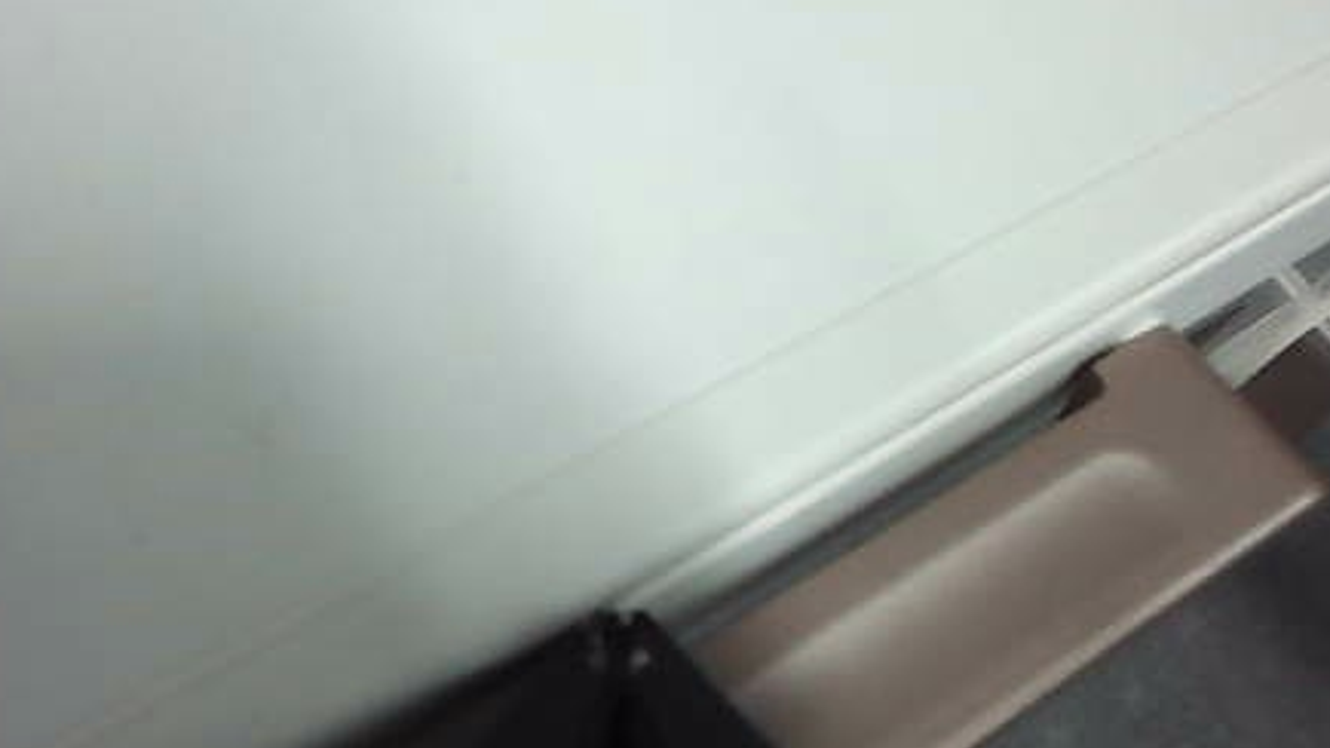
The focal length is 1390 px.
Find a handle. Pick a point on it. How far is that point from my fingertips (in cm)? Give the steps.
Where the fingertips would meet: pixel (628, 716), depth ≈ 12.3 cm
Handle: pixel (1009, 580), depth ≈ 14.9 cm
Ahead = object depth - fingertip depth = 14.9 - 12.3 = 2.6 cm
Right of the fingertips ≈ 4.1 cm
Down from the fingertips ≈ -0.8 cm
Total distance = sqrt(ahead^2 + right^2 + down^2) = sqrt(2.6^2 + 4.1^2 + (-0.8)^2) = 4.9 cm
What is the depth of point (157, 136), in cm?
14.8
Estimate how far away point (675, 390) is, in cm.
14.3
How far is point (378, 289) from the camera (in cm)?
14.3
